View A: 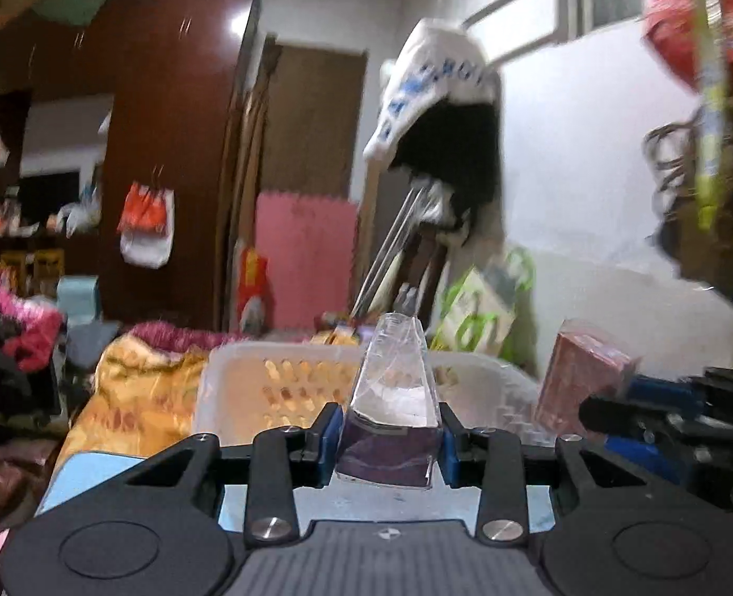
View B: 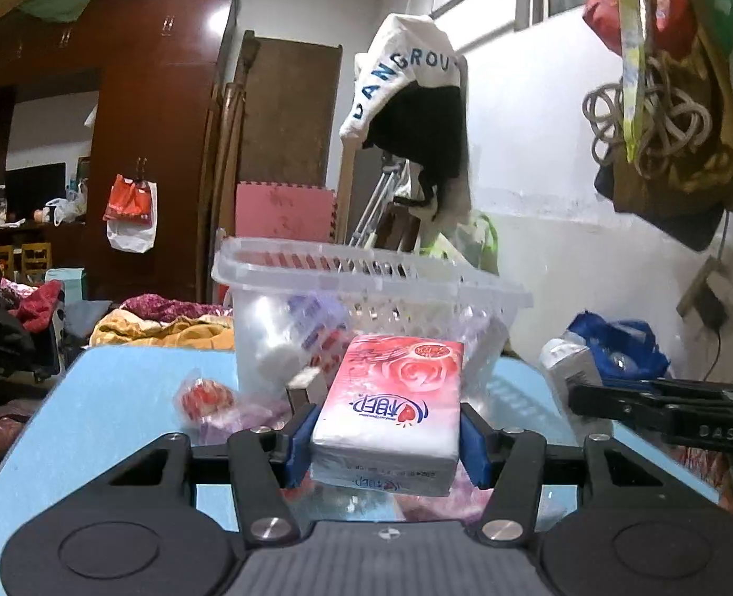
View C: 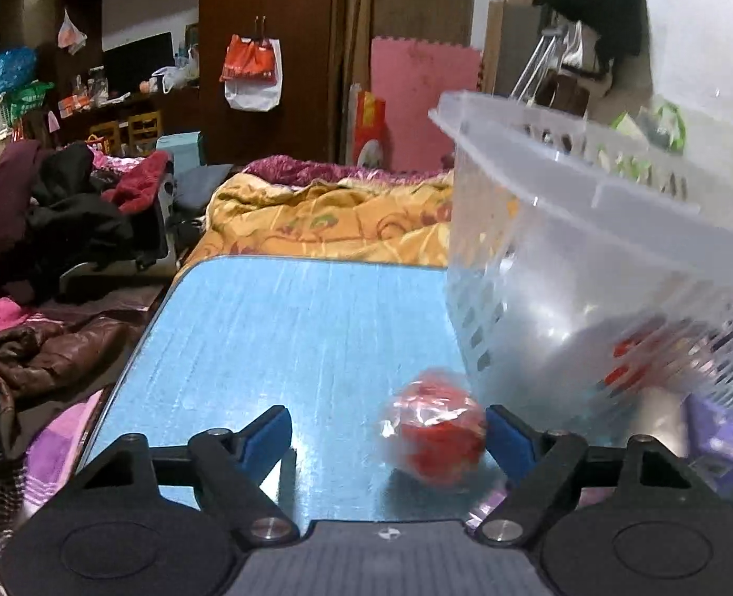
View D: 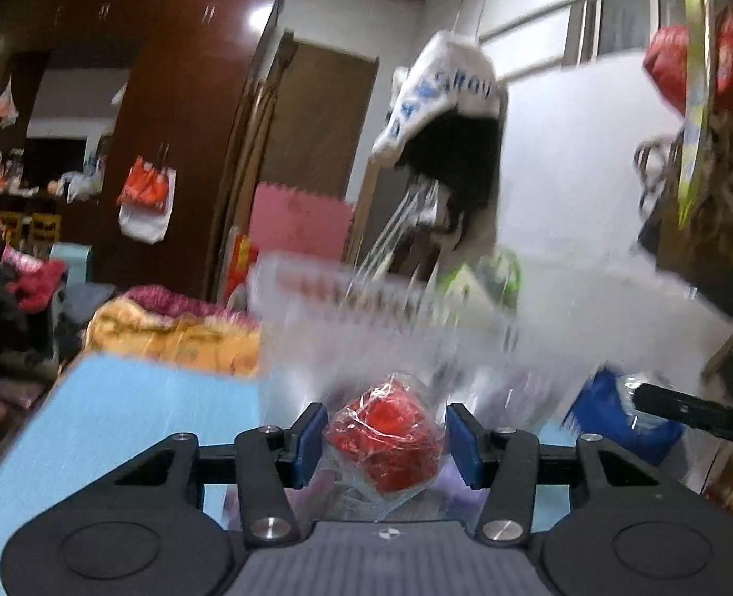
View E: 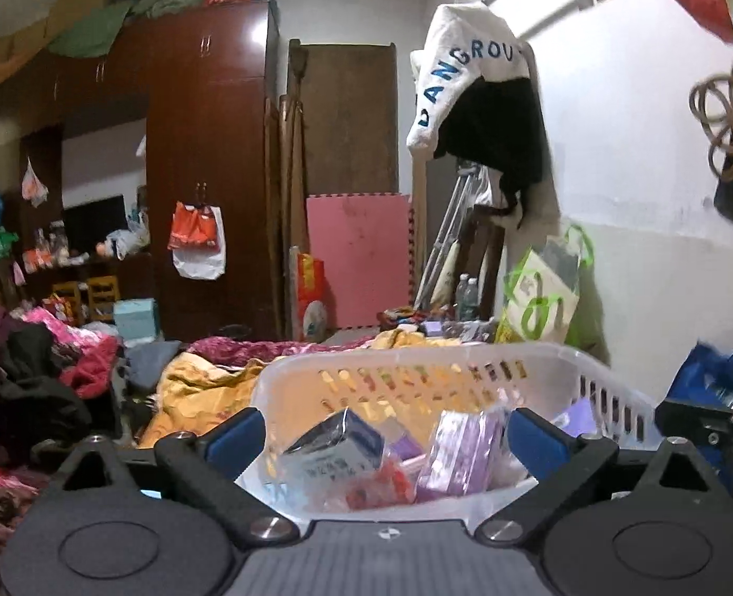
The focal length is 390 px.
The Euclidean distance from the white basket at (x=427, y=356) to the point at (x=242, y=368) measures 93 centimetres.
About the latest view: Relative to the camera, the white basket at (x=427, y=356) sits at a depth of 33 centimetres.
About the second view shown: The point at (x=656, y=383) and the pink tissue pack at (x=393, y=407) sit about 21 centimetres from each other.
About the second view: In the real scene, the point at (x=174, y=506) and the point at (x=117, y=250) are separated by 255 centimetres, point to point.
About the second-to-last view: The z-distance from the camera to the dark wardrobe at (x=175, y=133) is 200 centimetres.
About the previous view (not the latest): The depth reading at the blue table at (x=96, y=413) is 24 centimetres.
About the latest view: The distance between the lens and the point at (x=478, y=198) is 142 centimetres.
